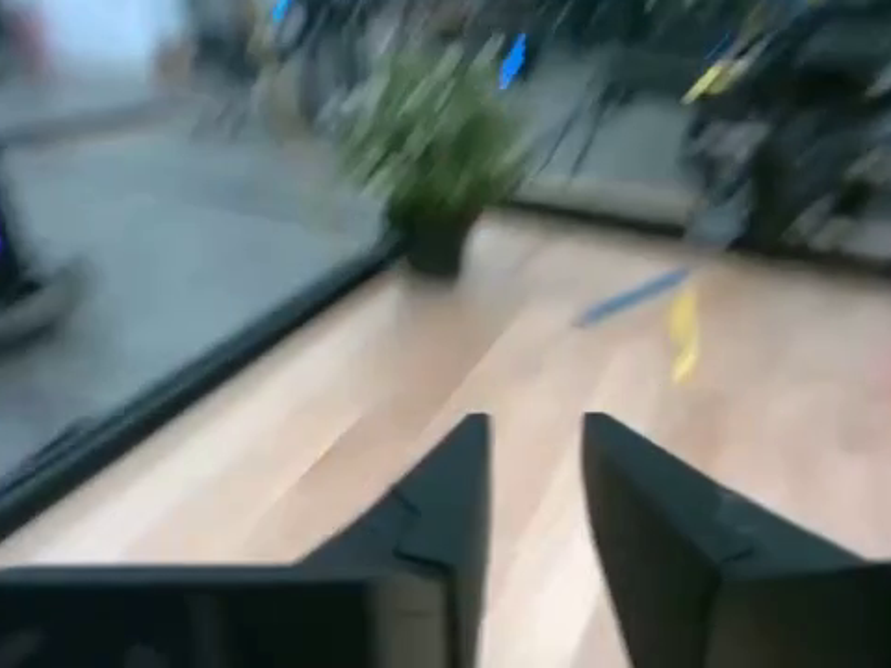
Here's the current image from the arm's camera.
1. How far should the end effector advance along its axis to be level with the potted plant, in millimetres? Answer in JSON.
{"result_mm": 411}
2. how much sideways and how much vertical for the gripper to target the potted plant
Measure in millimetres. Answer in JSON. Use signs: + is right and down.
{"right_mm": -54, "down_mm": -33}
